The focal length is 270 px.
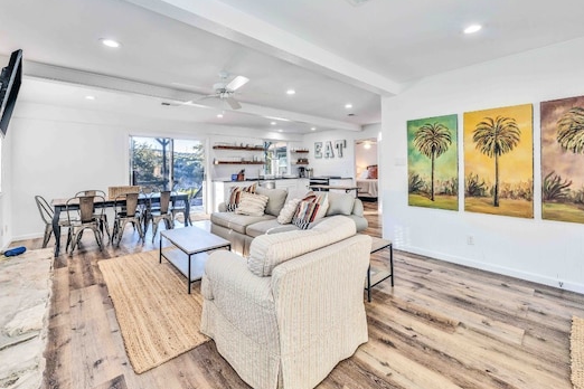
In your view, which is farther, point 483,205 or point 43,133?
point 43,133

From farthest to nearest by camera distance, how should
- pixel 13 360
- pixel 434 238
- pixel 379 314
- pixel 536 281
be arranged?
pixel 434 238 → pixel 536 281 → pixel 379 314 → pixel 13 360

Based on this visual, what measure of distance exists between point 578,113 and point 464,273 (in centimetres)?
205

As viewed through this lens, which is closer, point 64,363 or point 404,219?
point 64,363

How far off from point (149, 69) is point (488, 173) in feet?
14.5

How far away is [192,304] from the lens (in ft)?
8.86

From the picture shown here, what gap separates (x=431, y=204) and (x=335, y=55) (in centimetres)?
242

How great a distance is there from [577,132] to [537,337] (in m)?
2.08

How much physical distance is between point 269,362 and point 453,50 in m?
3.45

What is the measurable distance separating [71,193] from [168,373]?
5.28 m

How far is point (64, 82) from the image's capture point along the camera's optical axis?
3292mm

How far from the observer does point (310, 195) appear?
3.96 meters

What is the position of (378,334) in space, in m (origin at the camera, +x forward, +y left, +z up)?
(2.26, -0.68, -1.10)

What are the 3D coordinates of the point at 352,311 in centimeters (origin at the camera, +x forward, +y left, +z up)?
(199, -43, -81)

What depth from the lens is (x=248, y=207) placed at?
4431 mm

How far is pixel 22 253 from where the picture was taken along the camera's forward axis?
9.11ft

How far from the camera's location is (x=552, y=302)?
278 cm

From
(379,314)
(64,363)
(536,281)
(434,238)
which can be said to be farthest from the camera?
(434,238)

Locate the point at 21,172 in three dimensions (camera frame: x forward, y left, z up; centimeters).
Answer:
(496, 499, 42)

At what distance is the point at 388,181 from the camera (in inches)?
171

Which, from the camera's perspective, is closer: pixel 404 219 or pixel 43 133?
pixel 404 219

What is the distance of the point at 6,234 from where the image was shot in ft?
14.7

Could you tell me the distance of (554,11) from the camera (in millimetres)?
2257
